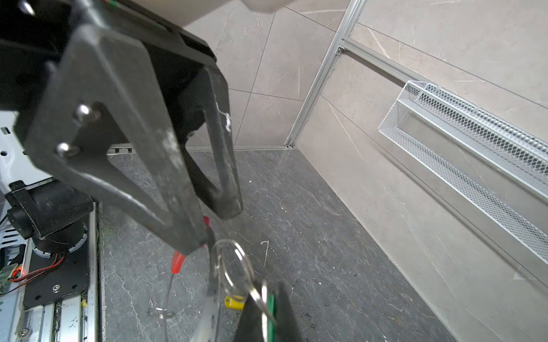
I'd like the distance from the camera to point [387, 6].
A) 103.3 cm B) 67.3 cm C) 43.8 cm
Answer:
B
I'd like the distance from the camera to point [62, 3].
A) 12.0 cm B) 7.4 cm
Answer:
B
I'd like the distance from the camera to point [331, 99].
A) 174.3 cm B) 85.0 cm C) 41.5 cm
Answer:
B
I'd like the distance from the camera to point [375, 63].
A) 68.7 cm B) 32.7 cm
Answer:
A
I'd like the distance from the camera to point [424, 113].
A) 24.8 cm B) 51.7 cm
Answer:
B
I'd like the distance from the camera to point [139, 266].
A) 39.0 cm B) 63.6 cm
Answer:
A
